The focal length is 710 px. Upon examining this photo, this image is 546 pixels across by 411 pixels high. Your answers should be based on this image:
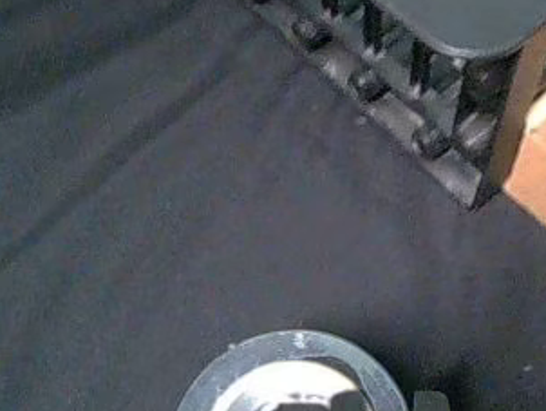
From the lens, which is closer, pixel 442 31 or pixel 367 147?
pixel 442 31

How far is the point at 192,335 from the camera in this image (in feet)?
0.726

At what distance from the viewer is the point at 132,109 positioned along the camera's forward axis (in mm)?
266

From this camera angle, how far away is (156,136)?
25.9cm

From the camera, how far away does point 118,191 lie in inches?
9.84

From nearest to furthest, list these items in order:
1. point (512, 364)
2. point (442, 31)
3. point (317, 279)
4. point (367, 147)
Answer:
point (442, 31) → point (512, 364) → point (317, 279) → point (367, 147)

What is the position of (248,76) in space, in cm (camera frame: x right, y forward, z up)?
(-0.9, 26.7, 4.8)

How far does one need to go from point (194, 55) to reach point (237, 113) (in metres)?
0.033

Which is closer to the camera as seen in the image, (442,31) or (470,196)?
(442,31)

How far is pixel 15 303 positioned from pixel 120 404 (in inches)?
1.96

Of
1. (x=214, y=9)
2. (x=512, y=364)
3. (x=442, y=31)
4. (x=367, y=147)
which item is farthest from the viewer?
(x=214, y=9)

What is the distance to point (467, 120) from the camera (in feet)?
0.676

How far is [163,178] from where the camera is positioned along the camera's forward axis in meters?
0.250

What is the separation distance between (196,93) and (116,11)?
0.181 ft

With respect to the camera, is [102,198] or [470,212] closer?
[470,212]

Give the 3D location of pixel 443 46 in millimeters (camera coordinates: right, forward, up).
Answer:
(38, 153, 35)

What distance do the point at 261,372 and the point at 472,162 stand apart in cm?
8.9

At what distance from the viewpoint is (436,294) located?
216 millimetres

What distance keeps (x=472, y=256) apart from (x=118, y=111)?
13.7cm

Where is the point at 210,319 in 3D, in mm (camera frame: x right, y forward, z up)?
(-19, 223, -35)

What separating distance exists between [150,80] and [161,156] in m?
0.035

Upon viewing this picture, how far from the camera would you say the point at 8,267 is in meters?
0.241

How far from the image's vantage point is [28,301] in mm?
235
